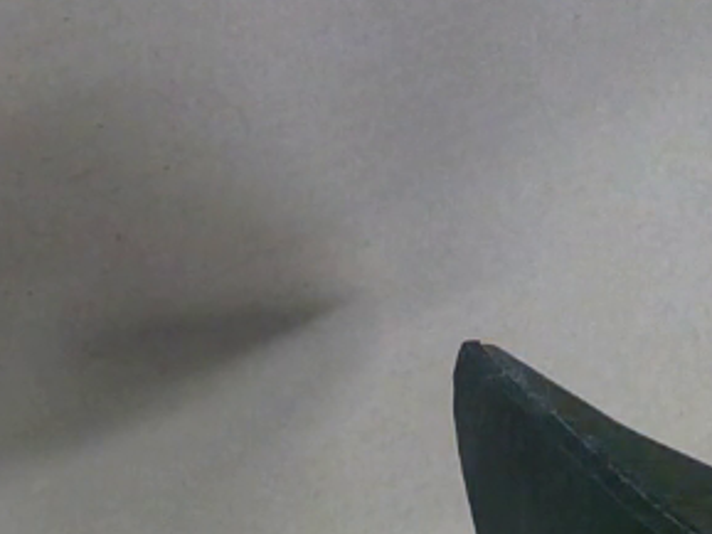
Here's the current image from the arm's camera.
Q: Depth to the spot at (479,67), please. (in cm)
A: 16.3
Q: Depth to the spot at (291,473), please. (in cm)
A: 17.9
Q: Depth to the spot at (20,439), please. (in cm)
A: 15.7
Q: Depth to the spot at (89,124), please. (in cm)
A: 14.3
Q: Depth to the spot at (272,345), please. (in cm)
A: 16.8
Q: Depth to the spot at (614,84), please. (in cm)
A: 17.3
